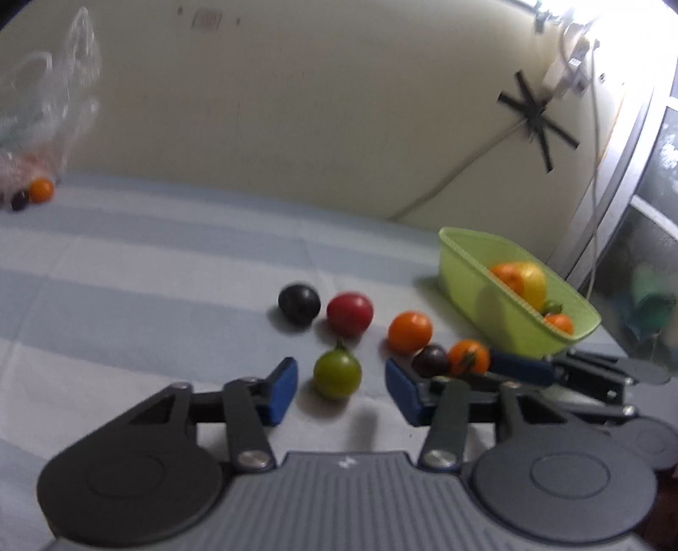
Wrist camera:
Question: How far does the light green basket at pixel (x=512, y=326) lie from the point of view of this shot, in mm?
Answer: Approximately 228 millimeters.

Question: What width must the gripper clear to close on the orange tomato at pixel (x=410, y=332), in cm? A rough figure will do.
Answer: Maybe 3 centimeters.

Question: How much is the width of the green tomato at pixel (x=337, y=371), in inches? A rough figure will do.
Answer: Best guess: 1 inch.

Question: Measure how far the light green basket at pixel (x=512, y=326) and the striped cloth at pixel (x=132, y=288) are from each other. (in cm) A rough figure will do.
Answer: 28 centimeters

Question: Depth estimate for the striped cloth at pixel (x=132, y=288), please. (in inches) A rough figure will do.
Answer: About 7 inches.

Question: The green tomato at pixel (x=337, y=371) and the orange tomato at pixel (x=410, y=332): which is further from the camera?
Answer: The orange tomato, I'd say.

